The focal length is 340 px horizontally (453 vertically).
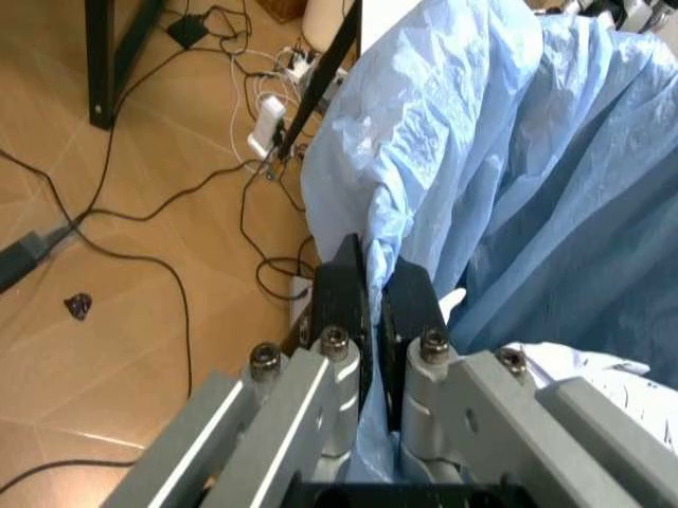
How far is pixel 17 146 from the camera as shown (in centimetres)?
90.2

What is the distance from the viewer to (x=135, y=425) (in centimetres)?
76.9

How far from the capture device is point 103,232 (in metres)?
0.914

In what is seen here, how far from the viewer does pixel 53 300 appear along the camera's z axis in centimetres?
79.7

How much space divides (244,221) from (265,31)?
3.002ft

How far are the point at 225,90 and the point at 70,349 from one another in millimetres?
904

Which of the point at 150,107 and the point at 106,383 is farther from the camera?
the point at 150,107

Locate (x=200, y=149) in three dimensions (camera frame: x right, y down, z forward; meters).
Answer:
(-0.476, -0.275, 1.186)

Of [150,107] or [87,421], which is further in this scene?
[150,107]

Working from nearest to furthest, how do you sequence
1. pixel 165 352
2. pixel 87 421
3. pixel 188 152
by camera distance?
pixel 87 421, pixel 165 352, pixel 188 152

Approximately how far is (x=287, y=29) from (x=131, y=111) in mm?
959

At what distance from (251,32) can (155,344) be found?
48.61 inches

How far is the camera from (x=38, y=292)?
788 millimetres

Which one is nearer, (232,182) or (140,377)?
(140,377)

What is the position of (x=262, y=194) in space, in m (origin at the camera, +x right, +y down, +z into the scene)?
(-0.272, -0.165, 1.238)

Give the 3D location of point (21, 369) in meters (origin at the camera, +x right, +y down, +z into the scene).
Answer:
(-0.670, 0.183, 0.718)

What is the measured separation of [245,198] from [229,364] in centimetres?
45.7

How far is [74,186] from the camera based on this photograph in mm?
928

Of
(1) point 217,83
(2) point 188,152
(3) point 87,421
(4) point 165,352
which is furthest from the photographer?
(1) point 217,83

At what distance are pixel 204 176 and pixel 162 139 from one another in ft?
0.536

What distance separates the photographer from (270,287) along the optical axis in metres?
1.092

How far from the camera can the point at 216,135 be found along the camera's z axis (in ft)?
4.097

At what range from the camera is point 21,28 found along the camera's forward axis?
41.60 inches
